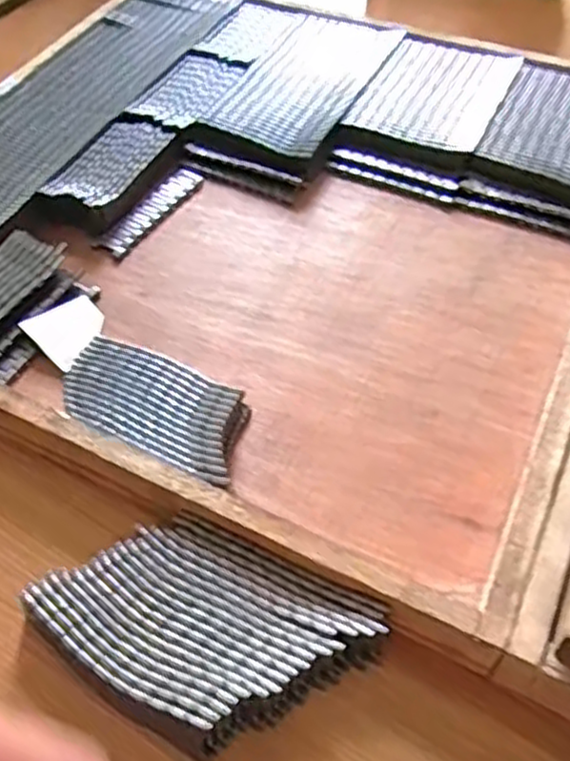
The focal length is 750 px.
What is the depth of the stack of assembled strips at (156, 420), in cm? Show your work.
Edges: (72, 366), (236, 443)
Physical size ≈ 8.3 cm
Size in pixels = √((236 − 72)² + (443 − 366)²) = 181 px
Depth = focal length × physical size ÷ size in pixels = 750 × 8.3 ÷ 181 = 34.4 cm
